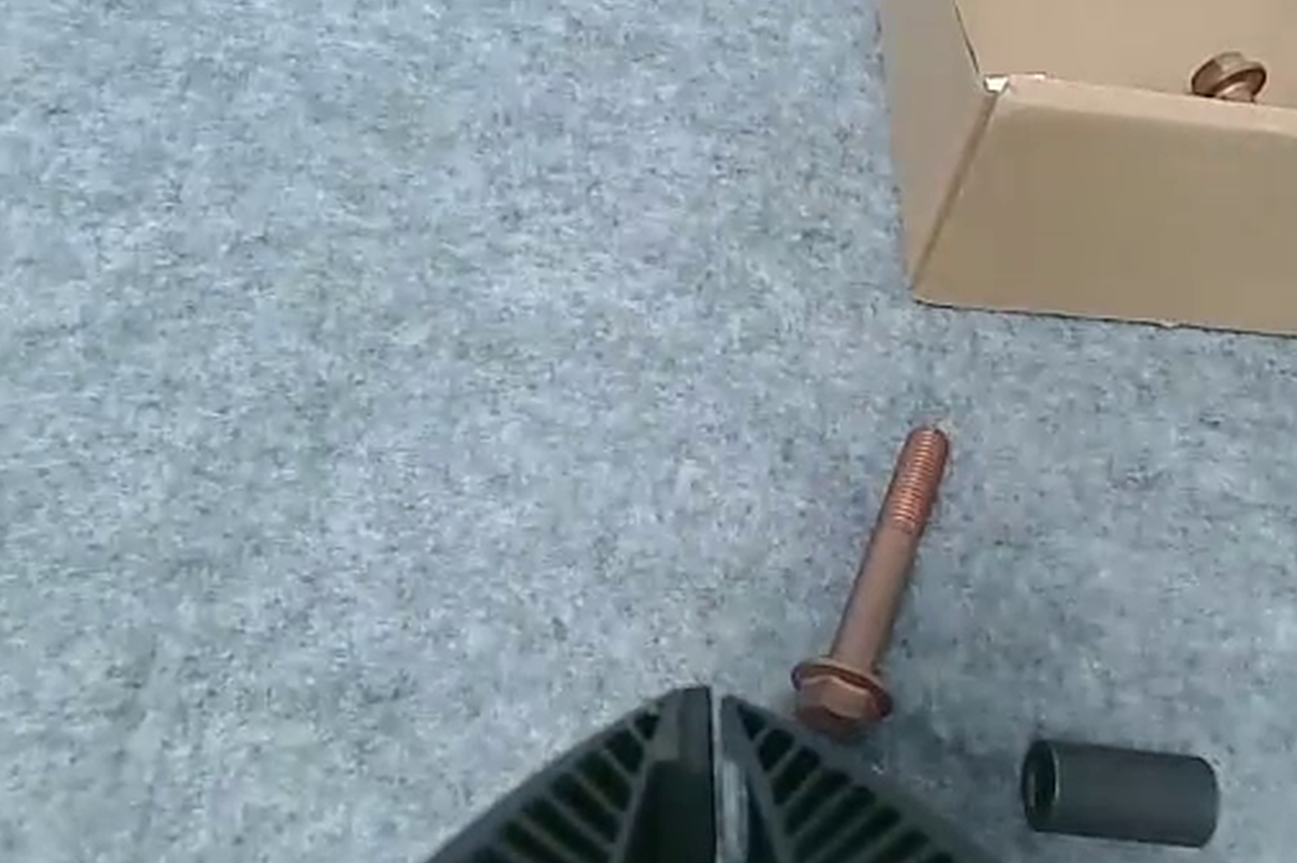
Cropping in from just one edge, from which edge, top or bottom, would the loose bolt near (884, 581) survive longer than the loose sleeve near (1121, 794)?
=> bottom
Should a planner that only sees the left half of the picture be able to grasp the loose bolt near (884, 581)?
=> no
Suppose the photo is turned upside down. Does the loose sleeve near (1121, 794) end up nearer the bottom than the loose bolt near (884, 581)?
=> no
Drawing a vertical line through the loose bolt near (884, 581), how many of the loose sleeve near (1121, 794) and the loose bolt near (884, 581) lie strictly to its left in the picture: one or none?
=> none
